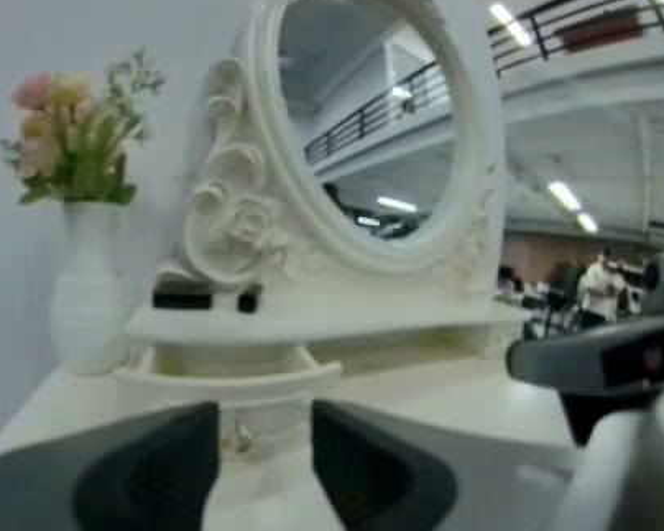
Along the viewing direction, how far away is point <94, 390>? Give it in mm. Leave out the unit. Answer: 161
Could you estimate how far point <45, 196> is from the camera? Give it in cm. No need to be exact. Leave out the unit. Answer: 13
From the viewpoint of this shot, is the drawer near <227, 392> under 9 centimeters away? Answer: no
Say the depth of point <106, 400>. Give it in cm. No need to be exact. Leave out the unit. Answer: 16
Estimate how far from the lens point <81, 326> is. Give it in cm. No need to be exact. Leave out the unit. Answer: 17
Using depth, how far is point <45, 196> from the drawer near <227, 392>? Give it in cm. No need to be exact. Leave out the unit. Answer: 26
